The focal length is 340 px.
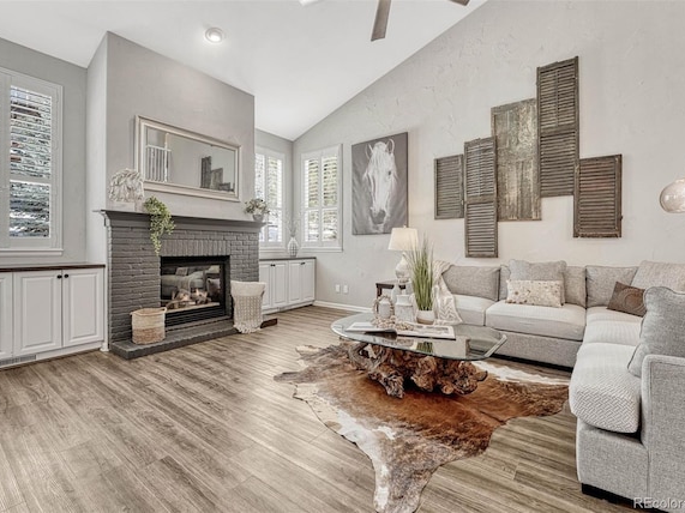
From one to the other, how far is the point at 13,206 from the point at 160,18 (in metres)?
2.42

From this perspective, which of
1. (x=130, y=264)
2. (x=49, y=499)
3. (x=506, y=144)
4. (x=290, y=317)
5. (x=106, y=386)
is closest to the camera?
(x=49, y=499)

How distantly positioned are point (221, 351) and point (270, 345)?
0.51 m

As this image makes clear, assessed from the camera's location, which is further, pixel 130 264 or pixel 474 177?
pixel 474 177

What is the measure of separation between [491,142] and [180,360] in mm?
4252

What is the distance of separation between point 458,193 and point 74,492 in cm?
449

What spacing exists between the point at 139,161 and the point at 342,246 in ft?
10.2

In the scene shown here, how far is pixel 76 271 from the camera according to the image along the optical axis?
10.6 feet

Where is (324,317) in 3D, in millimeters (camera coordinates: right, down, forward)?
(-278, 907, 5117)

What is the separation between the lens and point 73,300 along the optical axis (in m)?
3.23

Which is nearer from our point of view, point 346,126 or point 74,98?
point 74,98

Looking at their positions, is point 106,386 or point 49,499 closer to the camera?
point 49,499

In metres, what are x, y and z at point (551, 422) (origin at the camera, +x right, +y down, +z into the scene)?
(1.27, 1.02, 2.16)

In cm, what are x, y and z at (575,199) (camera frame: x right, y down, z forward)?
(249, -61, 380)

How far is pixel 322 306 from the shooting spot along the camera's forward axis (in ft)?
19.4

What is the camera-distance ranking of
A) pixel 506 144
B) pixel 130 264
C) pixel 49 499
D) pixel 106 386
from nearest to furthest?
pixel 49 499
pixel 106 386
pixel 130 264
pixel 506 144

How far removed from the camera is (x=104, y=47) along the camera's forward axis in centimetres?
344

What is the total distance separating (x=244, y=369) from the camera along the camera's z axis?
2.97m

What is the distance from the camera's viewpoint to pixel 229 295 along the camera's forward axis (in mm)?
4579

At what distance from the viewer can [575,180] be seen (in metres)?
3.79

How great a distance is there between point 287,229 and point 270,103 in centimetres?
209

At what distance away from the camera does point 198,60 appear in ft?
13.3

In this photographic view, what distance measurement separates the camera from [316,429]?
2.02 meters
